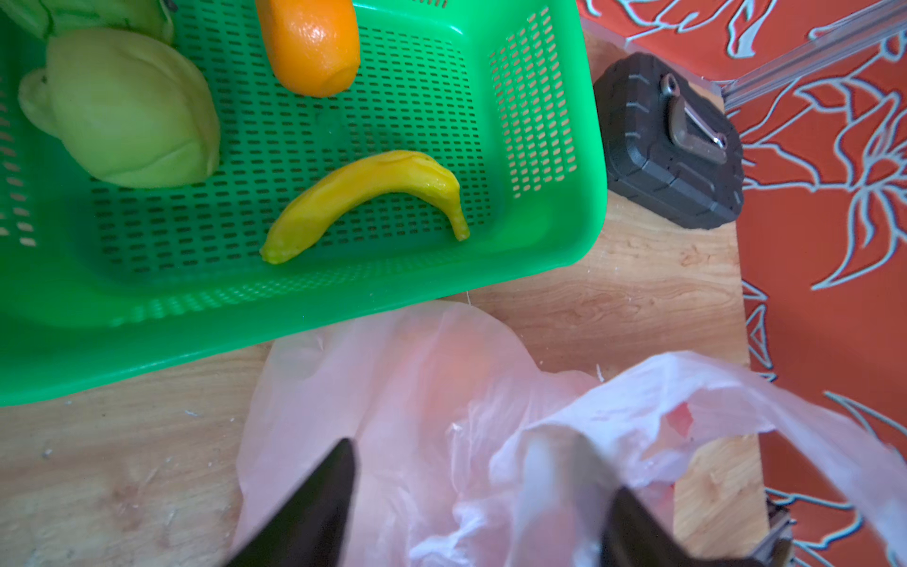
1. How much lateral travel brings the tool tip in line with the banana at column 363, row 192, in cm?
6.6 cm left.
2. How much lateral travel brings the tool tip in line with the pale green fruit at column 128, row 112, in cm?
15.3 cm left.
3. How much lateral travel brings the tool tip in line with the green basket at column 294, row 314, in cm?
7.3 cm left.
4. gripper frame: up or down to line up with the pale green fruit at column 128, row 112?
It's up.
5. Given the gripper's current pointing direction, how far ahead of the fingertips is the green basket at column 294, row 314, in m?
The green basket at column 294, row 314: 0.058 m.
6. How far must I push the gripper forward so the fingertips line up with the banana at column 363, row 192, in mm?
164 mm ahead.
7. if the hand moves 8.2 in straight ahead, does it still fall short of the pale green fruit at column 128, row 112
no
